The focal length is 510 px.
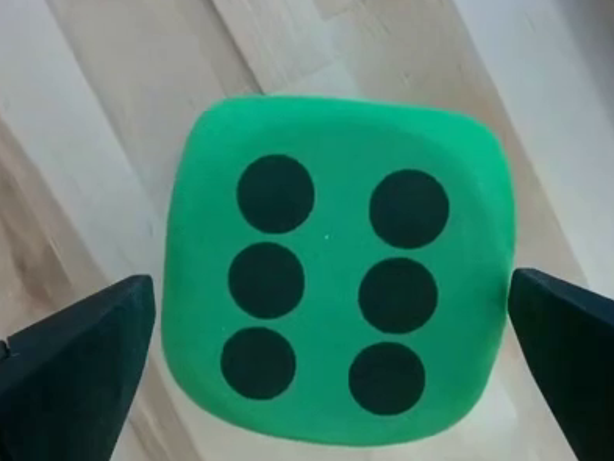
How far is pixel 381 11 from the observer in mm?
179

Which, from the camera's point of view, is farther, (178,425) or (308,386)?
(178,425)

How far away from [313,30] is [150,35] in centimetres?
6.0

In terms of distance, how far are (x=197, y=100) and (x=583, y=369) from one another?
5.90 inches

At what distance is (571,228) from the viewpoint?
186 mm

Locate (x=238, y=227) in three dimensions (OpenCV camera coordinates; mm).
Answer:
(-14, -1, 104)

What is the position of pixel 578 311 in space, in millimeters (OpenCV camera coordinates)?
(45, 14, 86)

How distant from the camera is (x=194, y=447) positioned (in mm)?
204

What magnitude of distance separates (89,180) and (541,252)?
0.170 m

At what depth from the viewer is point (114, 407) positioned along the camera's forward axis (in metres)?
0.088

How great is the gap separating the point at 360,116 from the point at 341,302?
3.8cm

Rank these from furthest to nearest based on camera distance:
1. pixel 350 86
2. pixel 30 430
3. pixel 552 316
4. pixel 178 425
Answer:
pixel 178 425 > pixel 350 86 > pixel 552 316 > pixel 30 430

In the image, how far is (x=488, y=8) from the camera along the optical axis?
0.581 ft

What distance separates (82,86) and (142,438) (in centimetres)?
14.0

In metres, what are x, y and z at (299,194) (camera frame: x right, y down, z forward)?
(-0.002, -0.007, 0.103)

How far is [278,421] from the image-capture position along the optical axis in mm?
111

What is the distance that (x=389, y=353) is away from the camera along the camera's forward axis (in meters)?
0.108

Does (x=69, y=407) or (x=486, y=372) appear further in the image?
(x=486, y=372)

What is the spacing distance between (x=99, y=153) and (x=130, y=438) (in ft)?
0.373

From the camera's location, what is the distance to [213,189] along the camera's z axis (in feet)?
0.337

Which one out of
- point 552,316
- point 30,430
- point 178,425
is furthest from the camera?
point 178,425

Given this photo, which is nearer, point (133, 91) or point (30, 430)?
point (30, 430)

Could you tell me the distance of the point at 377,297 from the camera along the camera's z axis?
0.348 feet
